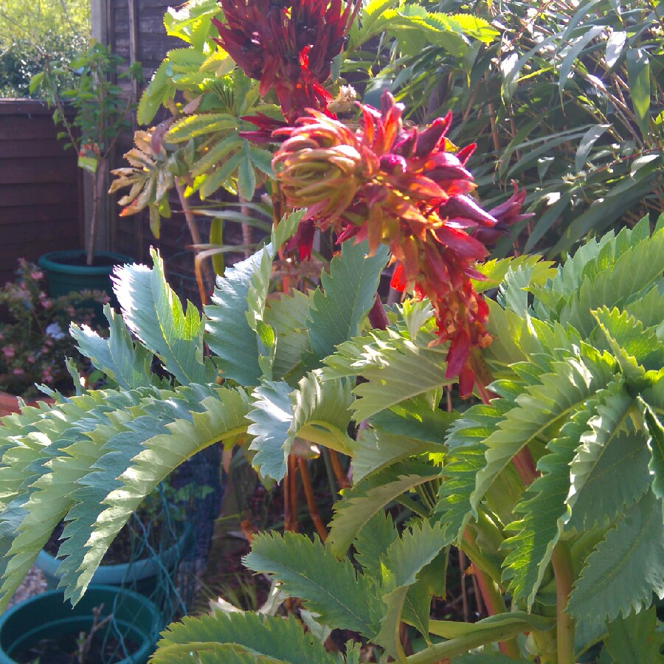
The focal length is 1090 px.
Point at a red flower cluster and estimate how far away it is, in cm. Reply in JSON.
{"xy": [399, 211], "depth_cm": 85.8}
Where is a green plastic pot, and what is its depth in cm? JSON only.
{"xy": [78, 271], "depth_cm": 418.0}
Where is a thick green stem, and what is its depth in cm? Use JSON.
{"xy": [491, 597], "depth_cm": 117.3}
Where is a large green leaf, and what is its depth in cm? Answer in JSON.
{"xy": [159, 467], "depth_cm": 96.7}
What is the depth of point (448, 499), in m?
0.909
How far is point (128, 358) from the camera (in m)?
1.195
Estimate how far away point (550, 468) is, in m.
0.865
